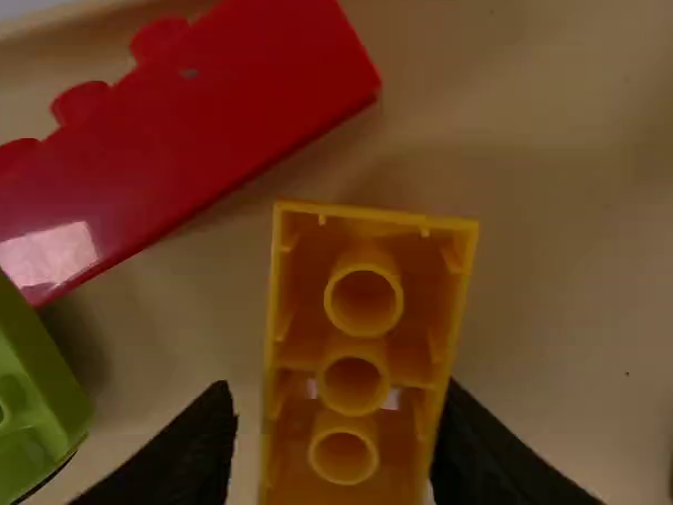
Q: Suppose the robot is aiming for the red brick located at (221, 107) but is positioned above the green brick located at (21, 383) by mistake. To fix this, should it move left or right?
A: Right.
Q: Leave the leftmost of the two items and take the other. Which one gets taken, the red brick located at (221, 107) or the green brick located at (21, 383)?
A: The red brick.
